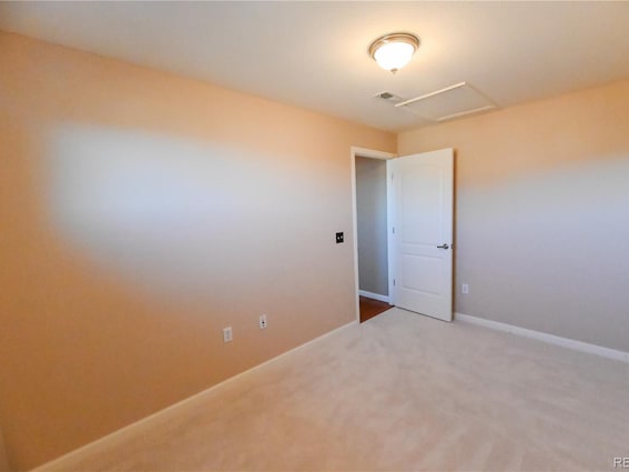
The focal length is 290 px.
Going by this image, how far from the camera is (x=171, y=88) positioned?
6.71 ft

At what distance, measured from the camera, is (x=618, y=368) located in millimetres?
2224

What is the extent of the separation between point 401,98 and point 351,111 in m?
0.53

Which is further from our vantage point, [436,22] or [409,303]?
[409,303]

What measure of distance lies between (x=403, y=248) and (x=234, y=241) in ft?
7.34

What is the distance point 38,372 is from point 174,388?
2.48ft

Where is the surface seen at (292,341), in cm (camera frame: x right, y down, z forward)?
(-20, 99, 279)

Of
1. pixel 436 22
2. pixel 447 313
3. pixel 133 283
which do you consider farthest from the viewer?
pixel 447 313

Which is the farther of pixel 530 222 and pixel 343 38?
pixel 530 222

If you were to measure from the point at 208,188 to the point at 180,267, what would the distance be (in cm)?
60

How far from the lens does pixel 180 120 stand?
2084mm

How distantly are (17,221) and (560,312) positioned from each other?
403cm

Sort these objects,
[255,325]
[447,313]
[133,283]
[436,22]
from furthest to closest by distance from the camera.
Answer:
[447,313] → [255,325] → [133,283] → [436,22]

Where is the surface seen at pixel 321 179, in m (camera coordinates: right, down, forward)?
(0.08, -0.57, 2.95)

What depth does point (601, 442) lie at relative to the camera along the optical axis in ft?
5.10

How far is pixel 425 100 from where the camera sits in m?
2.56

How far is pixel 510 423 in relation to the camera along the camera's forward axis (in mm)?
1743

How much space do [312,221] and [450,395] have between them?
1828 millimetres

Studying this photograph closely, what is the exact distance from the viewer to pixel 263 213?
8.32 ft

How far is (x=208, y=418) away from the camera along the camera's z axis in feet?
6.62

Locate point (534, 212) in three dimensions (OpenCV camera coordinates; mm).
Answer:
(2127, -226, 2716)

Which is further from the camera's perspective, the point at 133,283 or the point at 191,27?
the point at 133,283

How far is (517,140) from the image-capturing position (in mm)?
2780
